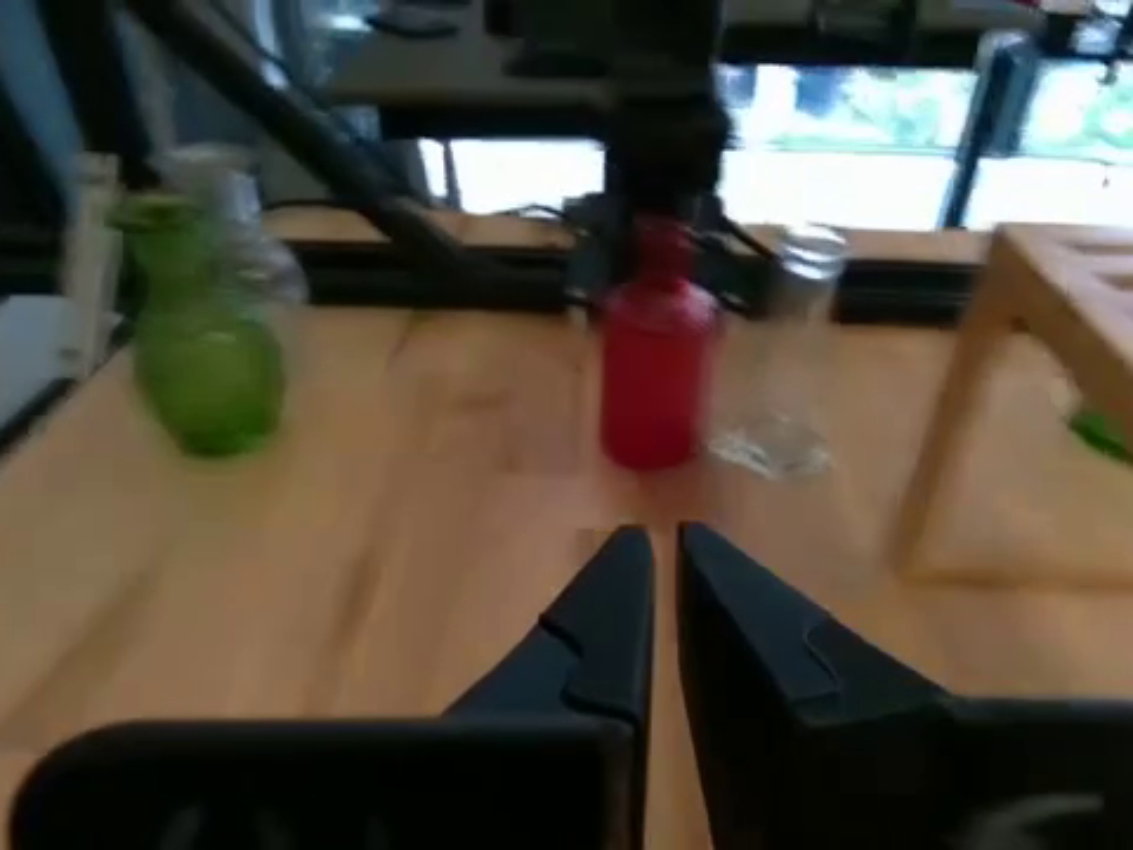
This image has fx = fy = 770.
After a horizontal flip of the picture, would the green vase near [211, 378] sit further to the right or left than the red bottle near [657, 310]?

right

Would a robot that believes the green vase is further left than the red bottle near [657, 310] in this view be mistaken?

no

